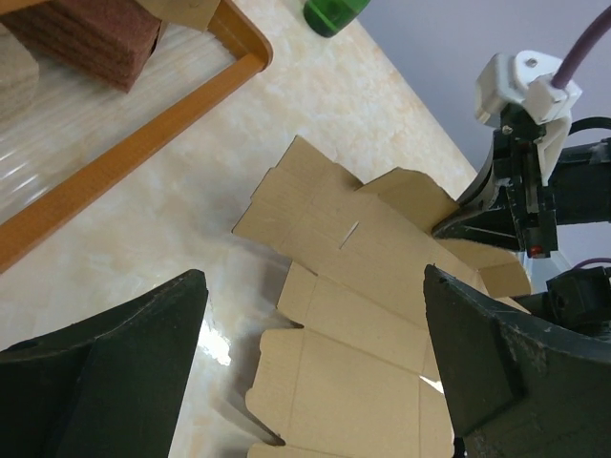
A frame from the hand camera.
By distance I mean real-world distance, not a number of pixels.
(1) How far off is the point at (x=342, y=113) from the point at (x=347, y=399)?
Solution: Around 35.1 cm.
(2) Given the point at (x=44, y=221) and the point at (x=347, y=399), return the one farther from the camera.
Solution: The point at (x=347, y=399).
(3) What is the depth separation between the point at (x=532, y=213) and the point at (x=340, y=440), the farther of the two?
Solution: Around 5.1 cm.
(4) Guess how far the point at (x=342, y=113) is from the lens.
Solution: Around 50.0 cm.
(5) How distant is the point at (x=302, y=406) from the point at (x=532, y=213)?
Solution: Around 23.8 cm.
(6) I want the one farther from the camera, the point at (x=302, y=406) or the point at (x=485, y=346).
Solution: The point at (x=302, y=406).
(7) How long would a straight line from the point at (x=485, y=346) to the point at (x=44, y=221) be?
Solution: Around 24.7 cm.
